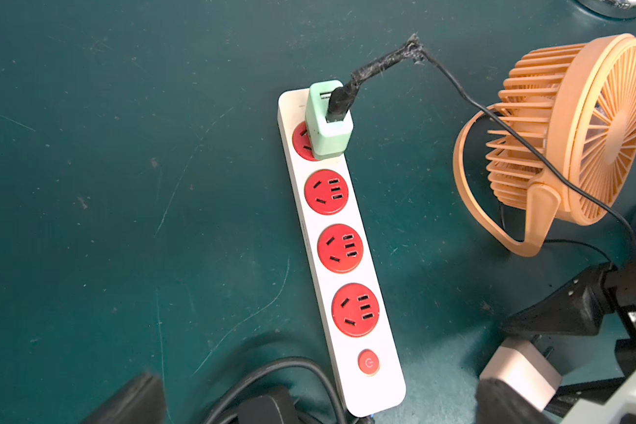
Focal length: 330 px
Toward the green adapter at (330, 134), how far does the cream power strip at (362, 349) need to go in each camera direction: left/right, up/down, forward/back? (Unit: centimeters) Left 2.3 centimeters; up 14.4 centimeters; back 0.5 centimeters
For a robot that picked up the orange desk fan, which way would it carry it to reach the green adapter, left or right in the frame? Left
In the image, to move the orange desk fan to the cream power strip, is the direction down or up? Down
